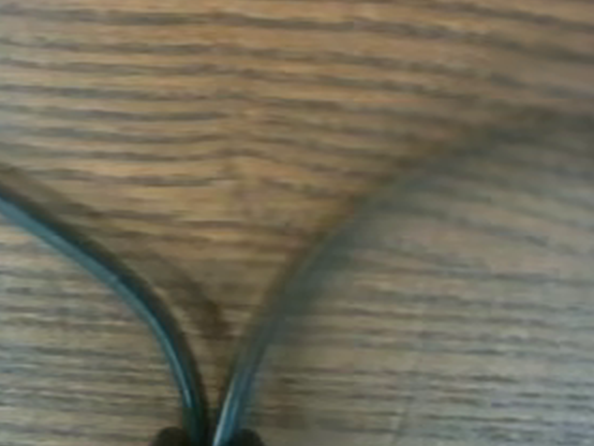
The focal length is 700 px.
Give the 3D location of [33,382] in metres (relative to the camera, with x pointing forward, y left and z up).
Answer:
(0.093, 0.037, -0.022)

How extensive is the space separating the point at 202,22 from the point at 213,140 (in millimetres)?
15

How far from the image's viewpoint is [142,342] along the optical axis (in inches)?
3.70

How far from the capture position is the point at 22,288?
0.299 ft

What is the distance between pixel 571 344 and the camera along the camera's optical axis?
10.0 centimetres

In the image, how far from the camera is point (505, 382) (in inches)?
3.95

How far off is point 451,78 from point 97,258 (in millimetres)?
52

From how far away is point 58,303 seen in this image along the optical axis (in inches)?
3.62

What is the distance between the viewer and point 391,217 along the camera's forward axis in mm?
95

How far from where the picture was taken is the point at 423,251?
9.6 centimetres

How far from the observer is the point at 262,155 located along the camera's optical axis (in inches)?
3.62

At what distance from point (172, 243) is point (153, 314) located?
10 millimetres

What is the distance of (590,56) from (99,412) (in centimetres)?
8.1

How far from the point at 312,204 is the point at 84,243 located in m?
0.031

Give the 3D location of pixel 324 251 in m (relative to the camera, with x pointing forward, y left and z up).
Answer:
(0.095, -0.003, -0.004)

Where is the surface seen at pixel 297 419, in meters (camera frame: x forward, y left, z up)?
(0.098, 0.000, -0.027)

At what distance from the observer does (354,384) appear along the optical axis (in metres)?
0.098

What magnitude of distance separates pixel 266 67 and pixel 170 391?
4.6cm
